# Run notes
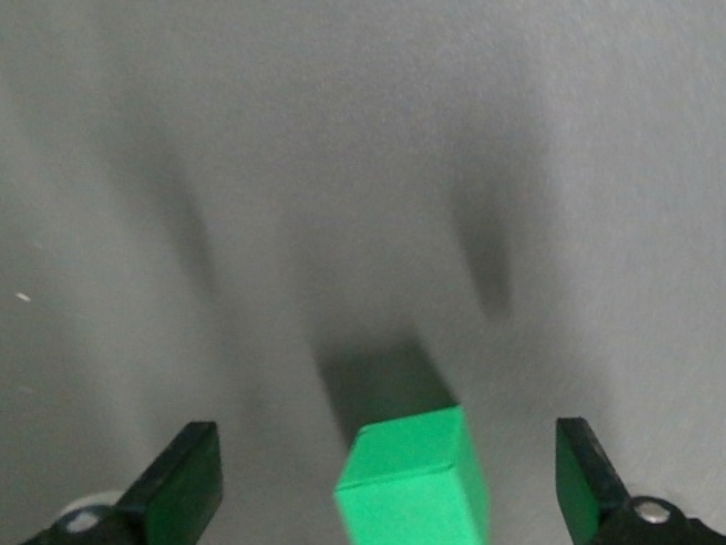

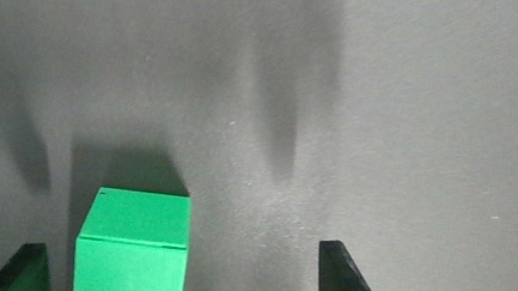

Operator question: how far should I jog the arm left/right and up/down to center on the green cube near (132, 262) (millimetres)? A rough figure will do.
15 mm left / 14 mm up

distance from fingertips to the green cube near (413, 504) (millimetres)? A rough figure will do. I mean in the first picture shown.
13 mm

